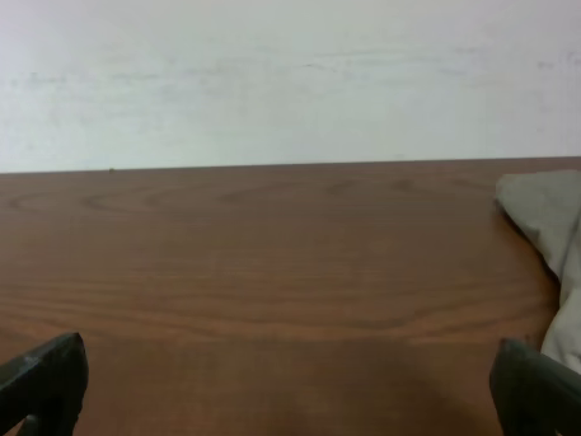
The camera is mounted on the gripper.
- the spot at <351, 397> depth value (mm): 276
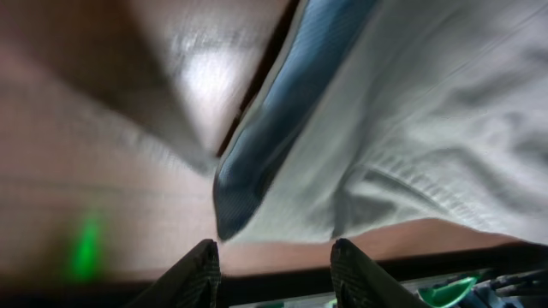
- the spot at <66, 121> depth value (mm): 70
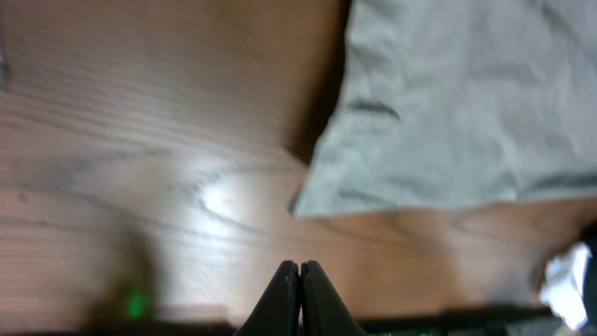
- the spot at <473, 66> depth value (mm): 273
